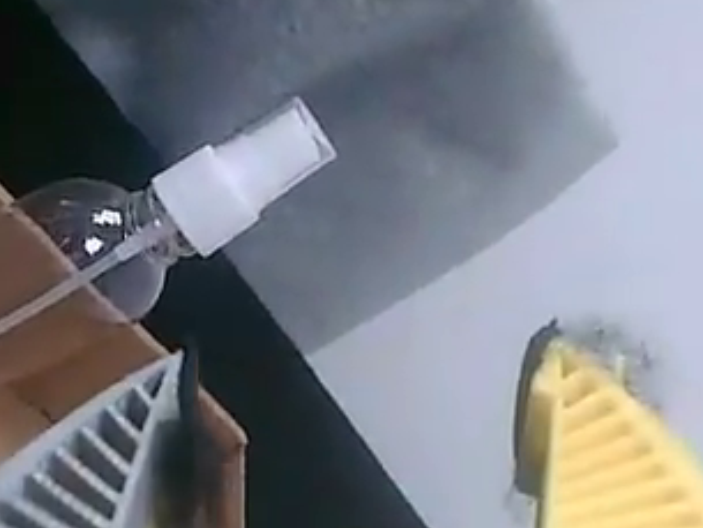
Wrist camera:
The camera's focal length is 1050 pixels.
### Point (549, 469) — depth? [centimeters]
Maybe 11.3 centimetres.

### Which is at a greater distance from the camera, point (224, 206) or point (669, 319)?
Point (669, 319), by depth.

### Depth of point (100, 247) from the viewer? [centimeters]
It's roughly 27.2 centimetres from the lens.

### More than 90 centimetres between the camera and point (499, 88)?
No

